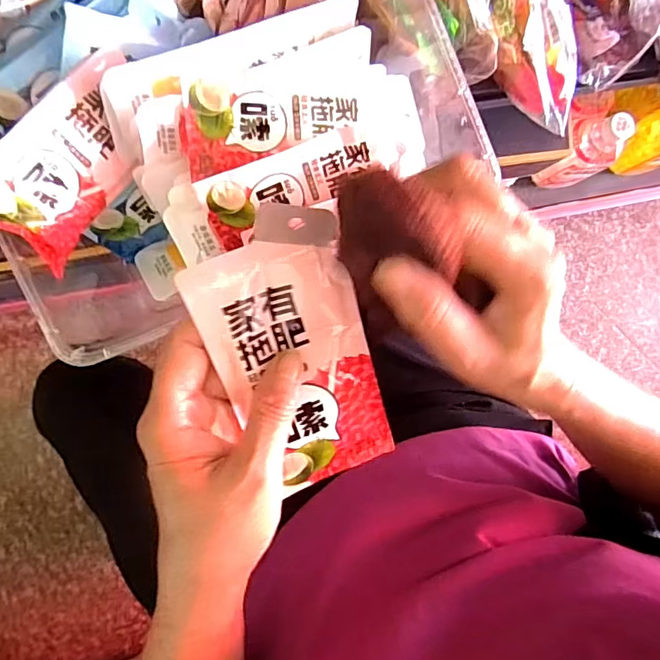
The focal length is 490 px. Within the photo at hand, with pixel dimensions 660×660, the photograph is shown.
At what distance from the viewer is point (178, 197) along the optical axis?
0.35 metres

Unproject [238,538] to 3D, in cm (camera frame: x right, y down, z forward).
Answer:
(-3.8, 8.7, 21.2)

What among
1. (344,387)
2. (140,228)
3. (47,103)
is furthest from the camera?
(140,228)

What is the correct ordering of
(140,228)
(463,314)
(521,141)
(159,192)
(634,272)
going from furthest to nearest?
(634,272), (521,141), (140,228), (159,192), (463,314)

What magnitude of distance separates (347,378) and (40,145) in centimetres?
23.0

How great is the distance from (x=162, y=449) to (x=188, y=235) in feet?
0.59

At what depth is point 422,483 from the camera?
33.5cm

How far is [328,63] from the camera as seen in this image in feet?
1.20

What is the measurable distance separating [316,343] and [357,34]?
267 millimetres

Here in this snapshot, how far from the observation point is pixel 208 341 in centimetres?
23.0

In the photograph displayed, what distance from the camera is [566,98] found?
428 millimetres

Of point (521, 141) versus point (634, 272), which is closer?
point (521, 141)

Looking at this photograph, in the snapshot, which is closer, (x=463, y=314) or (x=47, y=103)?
(x=463, y=314)

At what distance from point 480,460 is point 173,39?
369mm

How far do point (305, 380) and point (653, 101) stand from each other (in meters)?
0.87

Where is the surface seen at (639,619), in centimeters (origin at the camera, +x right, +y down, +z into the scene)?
(13.3, 12.4, 20.5)

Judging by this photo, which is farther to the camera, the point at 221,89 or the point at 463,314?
the point at 221,89

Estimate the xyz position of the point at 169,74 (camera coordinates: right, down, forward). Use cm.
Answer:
(-9.9, -16.0, 31.2)

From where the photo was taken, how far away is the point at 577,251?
103.3cm

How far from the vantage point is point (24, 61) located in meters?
0.34

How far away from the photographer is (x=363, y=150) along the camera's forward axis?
0.33 m

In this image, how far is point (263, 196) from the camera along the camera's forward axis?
33.2 centimetres

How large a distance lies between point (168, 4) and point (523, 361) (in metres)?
0.34
